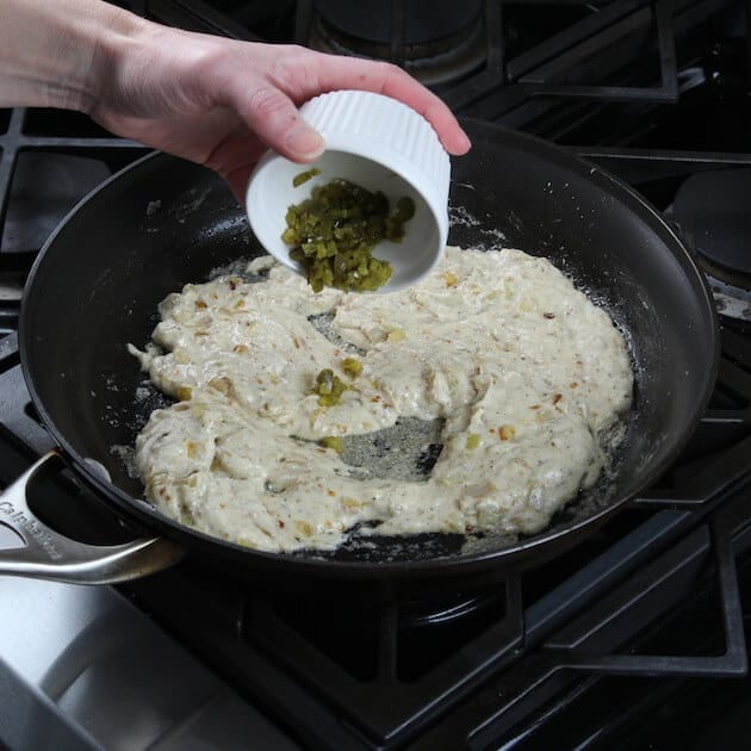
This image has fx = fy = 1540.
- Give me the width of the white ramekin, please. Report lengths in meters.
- Something like 0.07 metres.
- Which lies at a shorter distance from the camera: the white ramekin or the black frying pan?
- The white ramekin is the nearer one.
